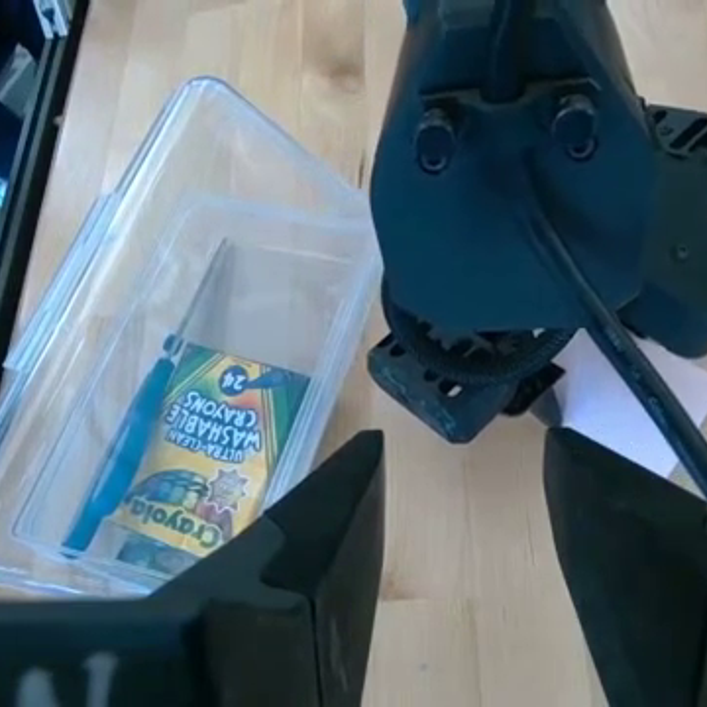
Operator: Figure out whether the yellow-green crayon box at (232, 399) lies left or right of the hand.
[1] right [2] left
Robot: 2
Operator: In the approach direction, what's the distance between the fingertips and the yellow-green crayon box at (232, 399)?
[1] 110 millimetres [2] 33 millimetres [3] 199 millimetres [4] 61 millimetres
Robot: 3
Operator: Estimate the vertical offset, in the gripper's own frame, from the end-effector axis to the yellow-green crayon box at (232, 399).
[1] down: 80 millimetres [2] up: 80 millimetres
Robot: 1
